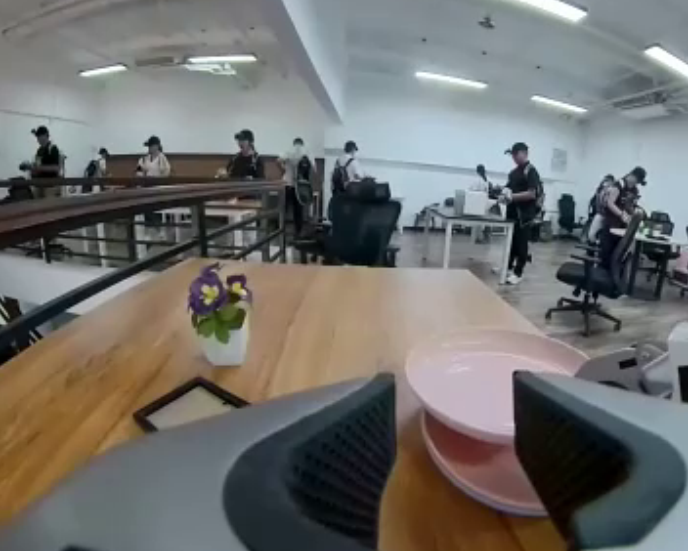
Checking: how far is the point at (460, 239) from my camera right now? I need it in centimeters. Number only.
471.8
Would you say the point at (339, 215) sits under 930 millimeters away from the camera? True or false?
false
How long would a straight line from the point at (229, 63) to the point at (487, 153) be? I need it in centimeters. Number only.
494.3
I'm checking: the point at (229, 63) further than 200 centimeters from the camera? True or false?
true
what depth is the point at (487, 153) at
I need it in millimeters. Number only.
4862
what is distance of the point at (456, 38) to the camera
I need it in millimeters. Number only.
3270
